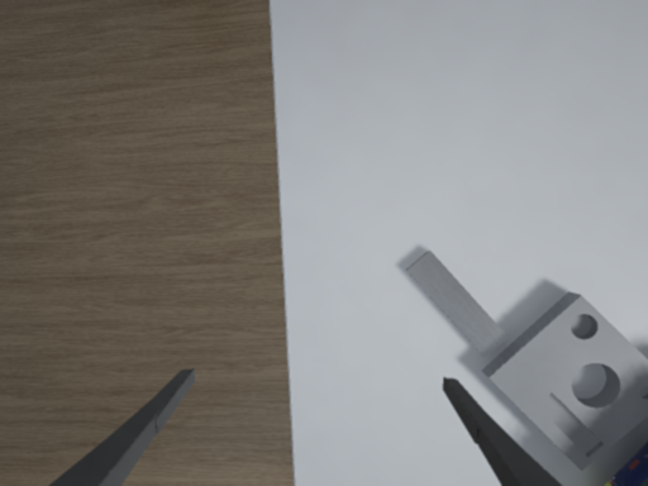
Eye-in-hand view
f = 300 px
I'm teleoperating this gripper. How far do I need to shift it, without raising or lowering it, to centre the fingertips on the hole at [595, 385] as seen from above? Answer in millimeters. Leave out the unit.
235
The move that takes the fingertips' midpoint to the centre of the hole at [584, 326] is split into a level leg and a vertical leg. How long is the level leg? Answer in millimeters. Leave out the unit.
212
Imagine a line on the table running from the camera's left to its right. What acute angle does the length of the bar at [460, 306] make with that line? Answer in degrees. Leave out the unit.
48
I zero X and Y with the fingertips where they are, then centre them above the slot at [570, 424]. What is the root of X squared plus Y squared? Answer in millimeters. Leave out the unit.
232
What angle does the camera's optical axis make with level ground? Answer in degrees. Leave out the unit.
85
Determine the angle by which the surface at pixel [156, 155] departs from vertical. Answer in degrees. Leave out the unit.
90
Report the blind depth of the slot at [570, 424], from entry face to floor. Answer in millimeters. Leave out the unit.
4
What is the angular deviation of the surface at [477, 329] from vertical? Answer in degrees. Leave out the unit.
90
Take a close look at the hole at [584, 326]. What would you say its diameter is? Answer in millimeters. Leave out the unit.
22
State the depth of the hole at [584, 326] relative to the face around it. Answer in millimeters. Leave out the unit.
7
